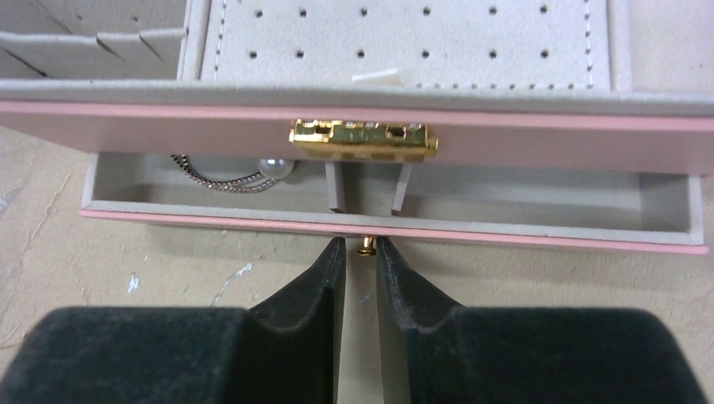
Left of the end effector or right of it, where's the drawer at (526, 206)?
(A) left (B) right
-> (B)
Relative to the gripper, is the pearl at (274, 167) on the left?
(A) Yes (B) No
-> (A)
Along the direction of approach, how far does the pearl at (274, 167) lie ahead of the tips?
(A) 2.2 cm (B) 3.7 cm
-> (A)
